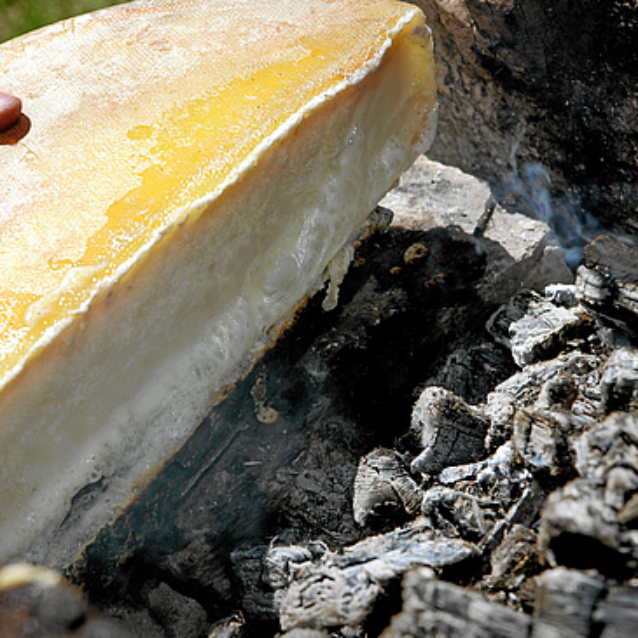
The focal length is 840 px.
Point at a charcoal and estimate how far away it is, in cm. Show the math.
Pixel: (360, 577)
Edges: (280, 612), (471, 544)
Size in pixels = sqrt((471 - 280)^2 + (612 - 544)^2) = 203 px
Physical size ≈ 8.5 cm
Depth = focal length * physical size / size in pixels = 840 * 8.5 / 203 = 35.2 cm
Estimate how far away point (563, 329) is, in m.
0.44
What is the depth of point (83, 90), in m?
0.42
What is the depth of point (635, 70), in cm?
45.1
